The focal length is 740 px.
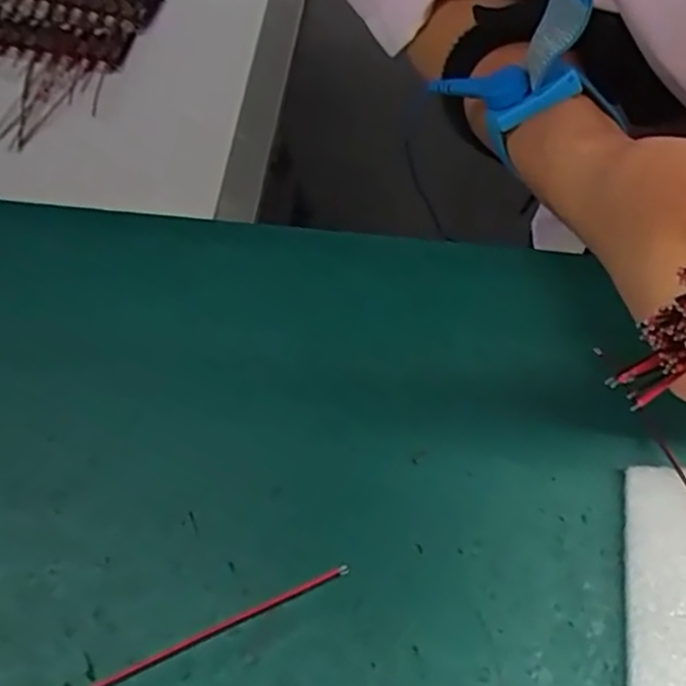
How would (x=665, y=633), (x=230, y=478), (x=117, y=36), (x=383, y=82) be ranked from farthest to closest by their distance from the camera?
1. (x=383, y=82)
2. (x=117, y=36)
3. (x=230, y=478)
4. (x=665, y=633)

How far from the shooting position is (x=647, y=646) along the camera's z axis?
0.174m

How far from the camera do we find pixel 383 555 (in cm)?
20.1

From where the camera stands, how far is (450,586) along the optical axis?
7.69 inches

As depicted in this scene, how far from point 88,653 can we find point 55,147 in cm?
49.7

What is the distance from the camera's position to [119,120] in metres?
0.643

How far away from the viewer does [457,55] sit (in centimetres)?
29.5

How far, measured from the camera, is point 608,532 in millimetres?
194

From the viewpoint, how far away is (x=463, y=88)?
0.257 metres

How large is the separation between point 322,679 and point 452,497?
2.22 inches

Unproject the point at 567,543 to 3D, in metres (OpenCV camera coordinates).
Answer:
(0.060, 0.054, 0.194)

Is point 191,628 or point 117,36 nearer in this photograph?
point 191,628

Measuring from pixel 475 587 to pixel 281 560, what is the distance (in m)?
0.052

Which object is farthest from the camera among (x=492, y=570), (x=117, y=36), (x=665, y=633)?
(x=117, y=36)

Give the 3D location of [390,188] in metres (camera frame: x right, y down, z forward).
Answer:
(0.053, -0.168, 0.792)

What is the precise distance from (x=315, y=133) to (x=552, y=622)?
1.861 ft

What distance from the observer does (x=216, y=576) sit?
0.205 m

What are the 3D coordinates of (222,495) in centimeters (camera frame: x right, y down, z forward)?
(-3.3, 4.3, 21.4)

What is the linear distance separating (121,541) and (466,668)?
0.099 metres

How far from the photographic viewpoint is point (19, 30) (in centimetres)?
65.7

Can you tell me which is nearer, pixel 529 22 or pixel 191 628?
pixel 191 628

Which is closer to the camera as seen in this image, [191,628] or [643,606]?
[643,606]

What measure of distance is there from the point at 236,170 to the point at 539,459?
1.318ft
